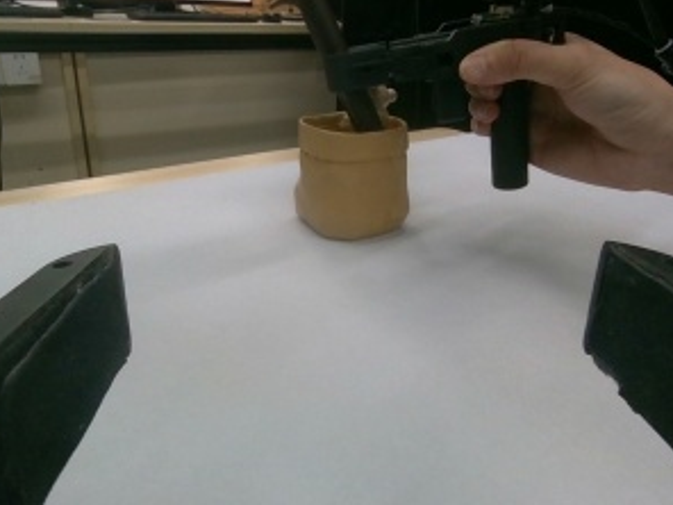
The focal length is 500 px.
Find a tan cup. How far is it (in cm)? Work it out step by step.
Location: (349, 180)
Edges: (301, 175), (405, 175)
Apparent span = 405 - 301 = 104 px
True span ≈ 7.4 cm
Depth = focal length * true span / apparent span = 500 * 7.4 / 104 = 35.6 cm
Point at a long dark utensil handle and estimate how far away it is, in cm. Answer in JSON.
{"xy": [321, 14], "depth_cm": 30.6}
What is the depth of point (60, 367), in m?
0.073
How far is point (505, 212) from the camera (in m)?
0.412
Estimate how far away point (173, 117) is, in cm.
155.9
